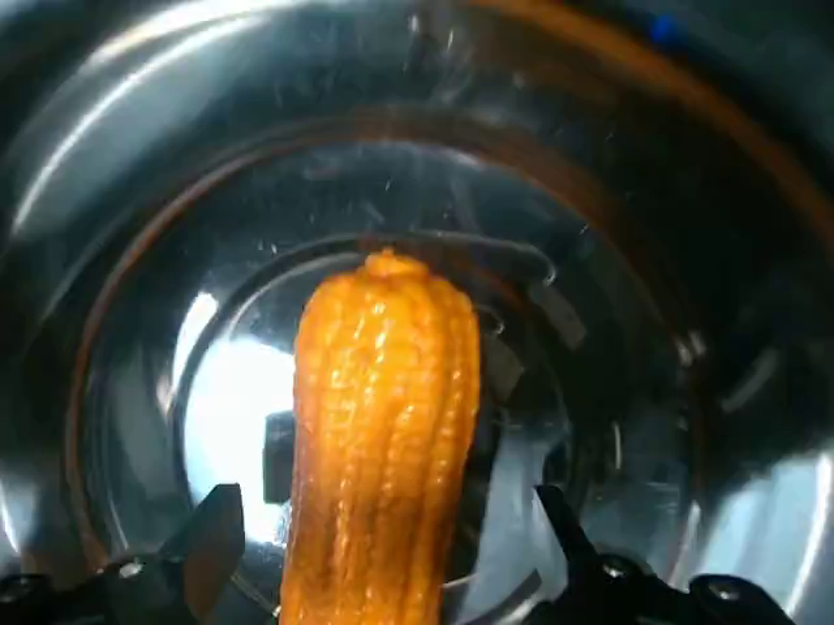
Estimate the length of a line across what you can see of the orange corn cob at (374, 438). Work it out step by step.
Physical size ≈ 4.7 cm
Edges: (296, 434), (472, 444)
Apparent size = √((472 − 296)² + (444 − 434)²) = 176 px
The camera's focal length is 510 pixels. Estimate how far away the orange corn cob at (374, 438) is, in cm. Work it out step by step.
Distance = focal length × physical size / apparent size = 510 × 4.7 / 176 = 13.6 cm
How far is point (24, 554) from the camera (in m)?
0.14
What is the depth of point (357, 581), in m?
0.13
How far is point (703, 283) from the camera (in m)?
0.15
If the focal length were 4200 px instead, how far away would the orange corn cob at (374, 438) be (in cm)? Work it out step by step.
Distance = focal length × physical size / apparent size = 4200 × 4.7 / 176 = 112.2 cm
